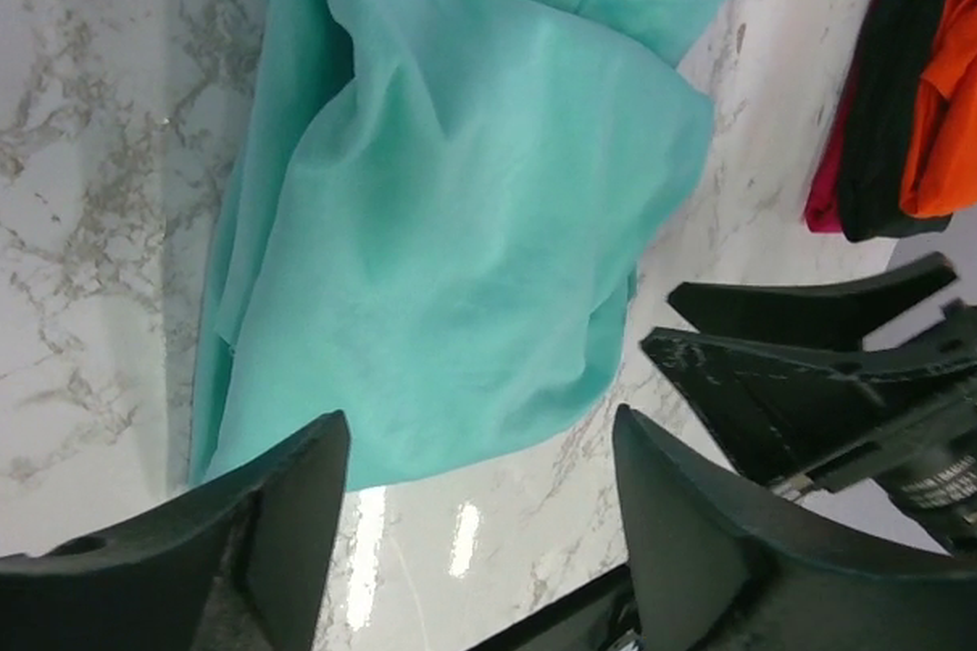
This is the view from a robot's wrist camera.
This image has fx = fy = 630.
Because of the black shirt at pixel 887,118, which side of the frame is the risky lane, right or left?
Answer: Right.
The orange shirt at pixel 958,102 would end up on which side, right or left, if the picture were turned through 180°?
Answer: Left.
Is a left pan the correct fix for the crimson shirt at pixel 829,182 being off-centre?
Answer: No.
